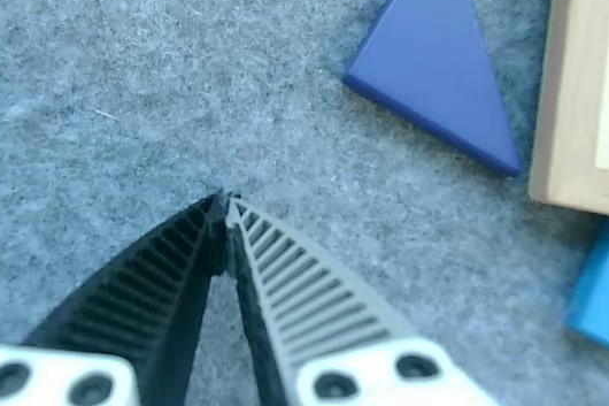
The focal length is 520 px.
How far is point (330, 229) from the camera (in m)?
0.13
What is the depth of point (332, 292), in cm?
9.1
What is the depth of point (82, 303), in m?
0.09
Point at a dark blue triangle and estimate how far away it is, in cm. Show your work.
Location: (421, 63)
Edges: (348, 85), (484, 44)
Size in pixels = √((484 − 348)² + (85 − 44)²) = 142 px
Real size ≈ 3.2 cm
Distance from the camera = focal length × real size ÷ size in pixels = 520 × 3.2 ÷ 142 = 11.7 cm
